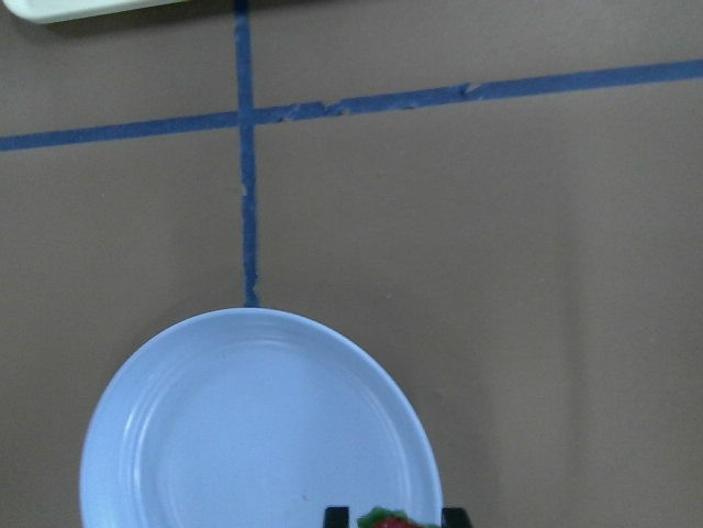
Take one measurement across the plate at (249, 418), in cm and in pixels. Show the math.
Physical size ~ 18.4 cm
Edges: (92, 418), (417, 418)
Size in pixels = 417 - 92 = 325 px
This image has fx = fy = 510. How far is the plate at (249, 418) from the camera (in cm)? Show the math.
Distance = focal length * physical size / size in pixels = 510 * 18.4 / 325 = 28.9 cm
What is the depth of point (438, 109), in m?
0.286
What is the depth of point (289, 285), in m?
0.297
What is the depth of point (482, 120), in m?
0.281
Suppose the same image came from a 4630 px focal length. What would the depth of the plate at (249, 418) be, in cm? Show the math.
Distance = focal length * physical size / size in pixels = 4630 * 18.4 / 325 = 262.1 cm
